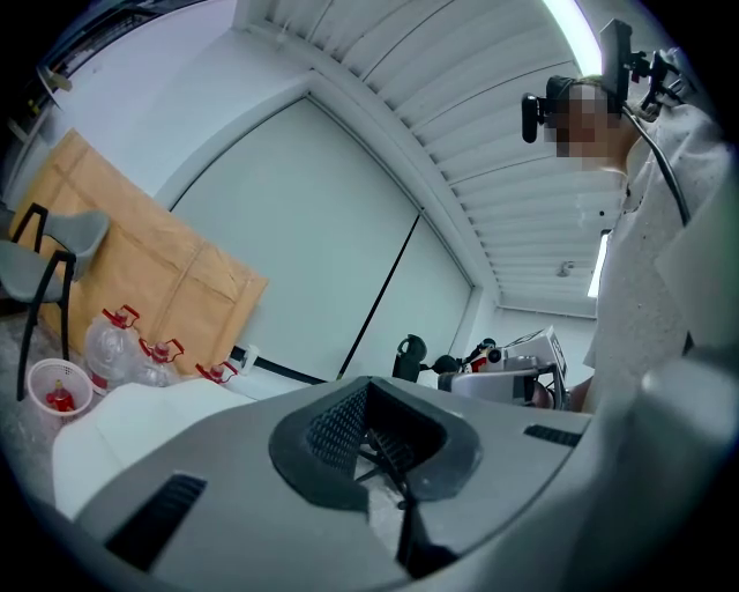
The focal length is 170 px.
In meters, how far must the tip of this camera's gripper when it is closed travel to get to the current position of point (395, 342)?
1.648

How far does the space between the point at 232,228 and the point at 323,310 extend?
82.3 cm

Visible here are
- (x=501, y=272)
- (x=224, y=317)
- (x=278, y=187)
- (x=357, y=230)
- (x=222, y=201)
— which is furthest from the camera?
(x=501, y=272)

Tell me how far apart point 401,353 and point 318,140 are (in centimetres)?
174.5

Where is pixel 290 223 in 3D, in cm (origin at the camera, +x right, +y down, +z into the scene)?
(-53.1, -48.2, 107.4)

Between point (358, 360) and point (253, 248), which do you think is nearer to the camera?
point (253, 248)

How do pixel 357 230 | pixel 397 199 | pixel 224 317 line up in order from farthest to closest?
1. pixel 397 199
2. pixel 357 230
3. pixel 224 317

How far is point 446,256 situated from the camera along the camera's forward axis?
7.026 ft

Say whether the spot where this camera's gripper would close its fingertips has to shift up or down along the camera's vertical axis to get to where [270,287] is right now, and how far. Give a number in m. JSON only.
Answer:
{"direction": "up", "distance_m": 0.101}

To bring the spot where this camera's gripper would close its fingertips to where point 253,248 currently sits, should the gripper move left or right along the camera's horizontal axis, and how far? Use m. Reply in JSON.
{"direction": "left", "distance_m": 0.730}

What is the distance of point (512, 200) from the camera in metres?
1.376

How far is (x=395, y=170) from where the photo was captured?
1.507 m

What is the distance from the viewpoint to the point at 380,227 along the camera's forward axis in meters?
1.504

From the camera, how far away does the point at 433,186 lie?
1565 mm

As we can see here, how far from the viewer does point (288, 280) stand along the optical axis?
43.09 inches

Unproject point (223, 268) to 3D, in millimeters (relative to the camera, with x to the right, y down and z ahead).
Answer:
(-711, -127, 701)

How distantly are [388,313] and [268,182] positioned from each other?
1.432 meters

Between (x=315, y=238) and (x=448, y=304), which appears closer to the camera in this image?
(x=315, y=238)

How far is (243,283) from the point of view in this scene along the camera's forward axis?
76.6 centimetres

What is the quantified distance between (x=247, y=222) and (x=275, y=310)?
594 millimetres

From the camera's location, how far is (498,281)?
105.80 inches

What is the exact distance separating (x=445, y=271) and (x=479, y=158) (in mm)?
1340

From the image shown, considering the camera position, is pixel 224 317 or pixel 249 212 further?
pixel 249 212

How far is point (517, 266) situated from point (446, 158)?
1881 mm

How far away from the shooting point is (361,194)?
4.520 ft

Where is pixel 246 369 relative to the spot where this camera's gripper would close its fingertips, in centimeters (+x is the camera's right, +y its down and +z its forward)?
(-72.9, 38.8, 74.7)

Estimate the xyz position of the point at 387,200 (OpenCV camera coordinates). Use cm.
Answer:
(17.9, -90.0, 153.7)
